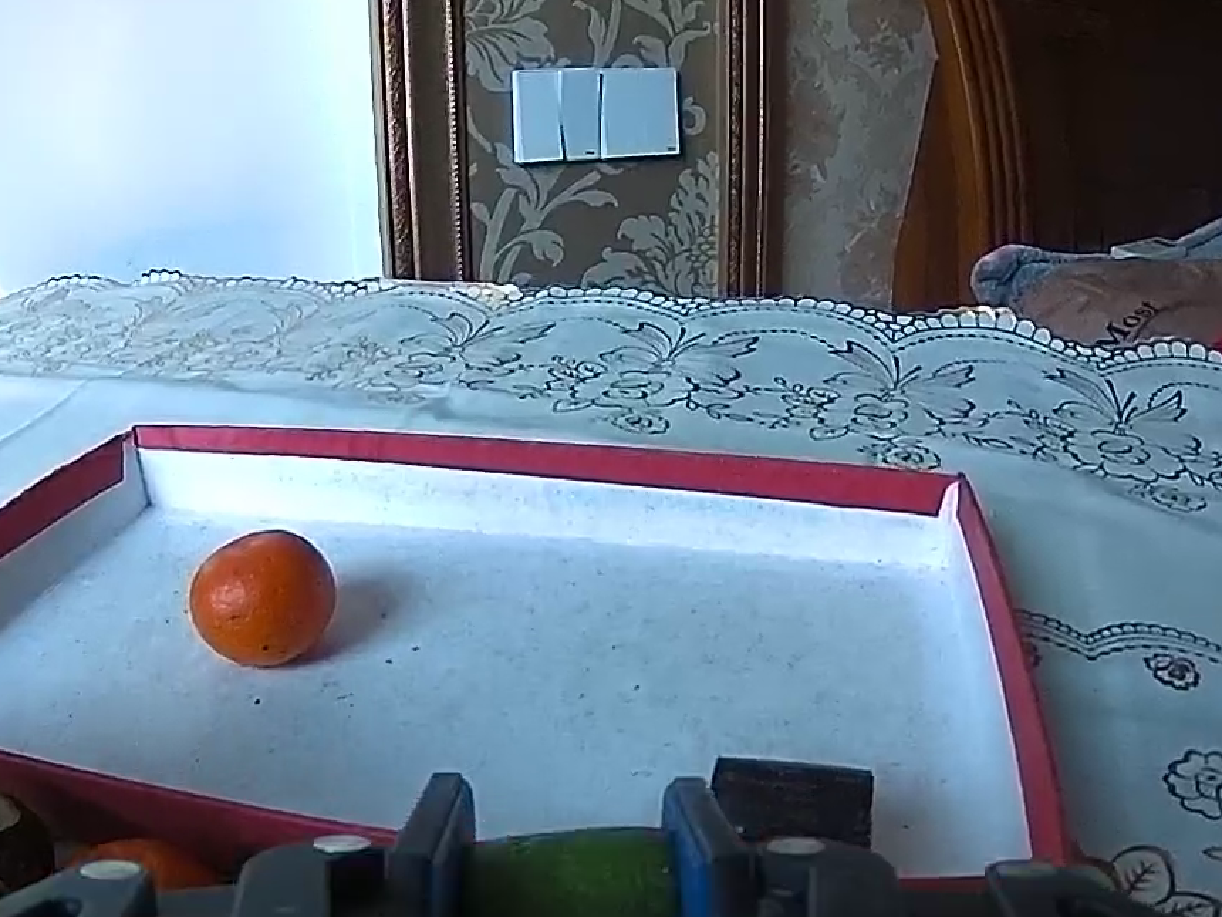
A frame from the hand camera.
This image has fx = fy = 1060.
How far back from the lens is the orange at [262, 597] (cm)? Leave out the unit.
29.2
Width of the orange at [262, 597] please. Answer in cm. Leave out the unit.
4.3
